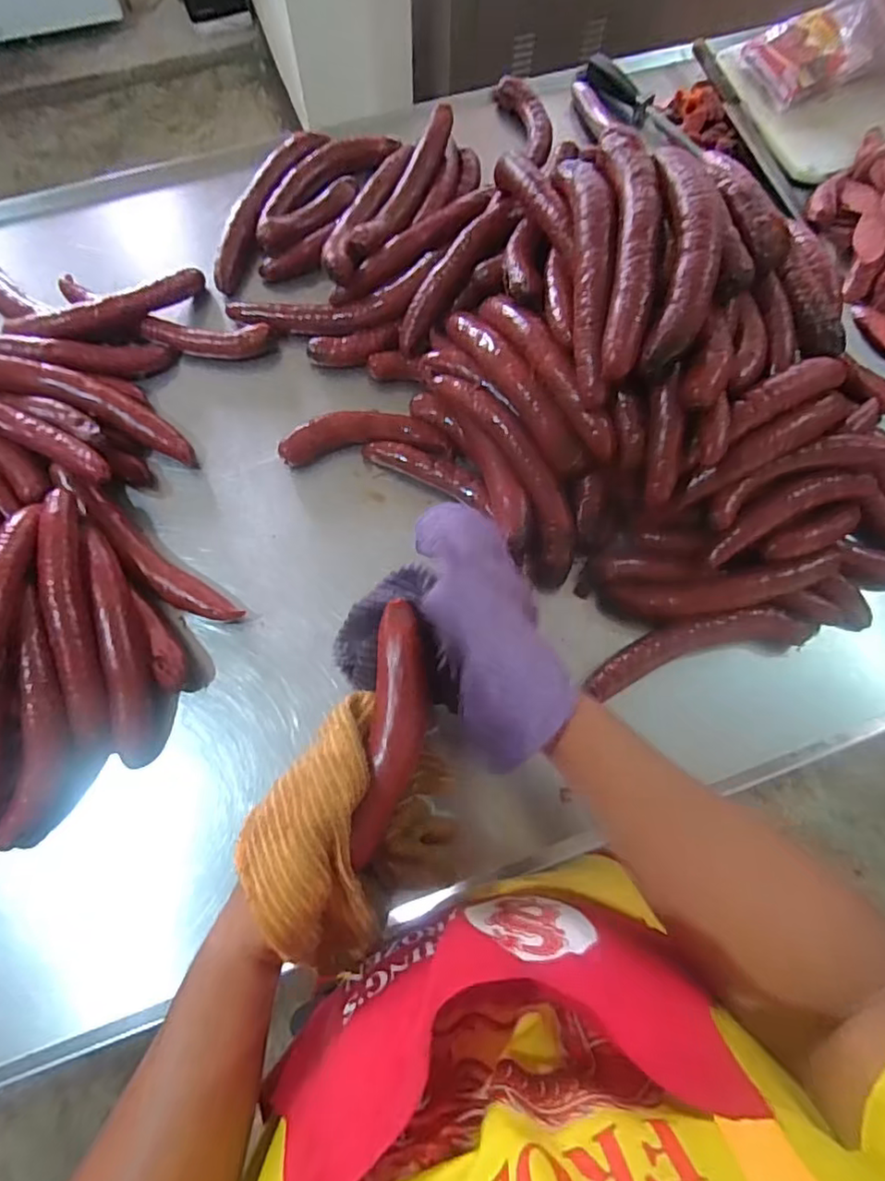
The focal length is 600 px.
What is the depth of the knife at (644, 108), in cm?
94.3
